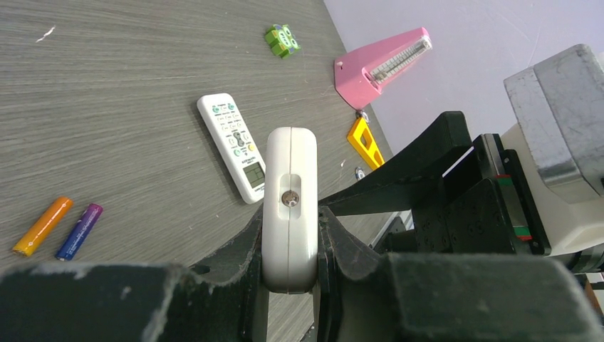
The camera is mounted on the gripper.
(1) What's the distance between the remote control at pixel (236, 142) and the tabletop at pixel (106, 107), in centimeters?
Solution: 13.1 cm
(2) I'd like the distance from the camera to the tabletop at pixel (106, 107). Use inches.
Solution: 10.7 in
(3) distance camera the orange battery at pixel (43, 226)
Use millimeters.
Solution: 203 mm
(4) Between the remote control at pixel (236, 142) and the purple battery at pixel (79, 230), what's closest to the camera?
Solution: the purple battery
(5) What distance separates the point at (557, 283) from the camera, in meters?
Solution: 0.033 m
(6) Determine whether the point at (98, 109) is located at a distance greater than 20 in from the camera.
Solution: nope
